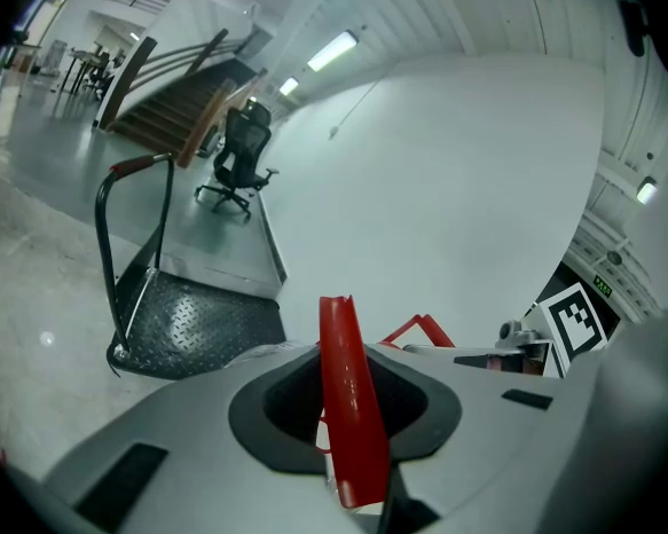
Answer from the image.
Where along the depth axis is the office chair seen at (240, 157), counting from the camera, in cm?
Its depth is about 130.7 centimetres.
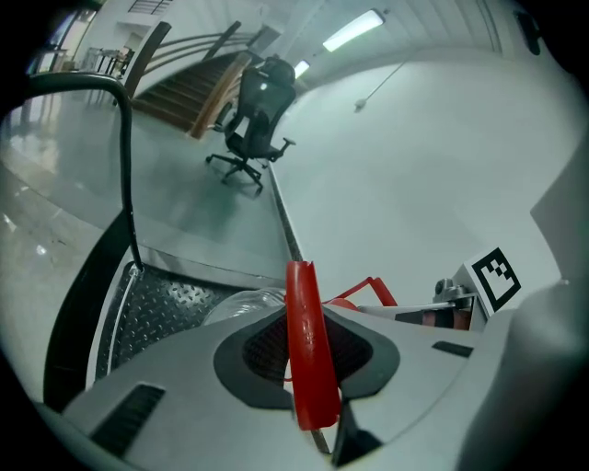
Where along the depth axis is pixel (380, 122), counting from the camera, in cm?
Its depth is about 75.2 centimetres.
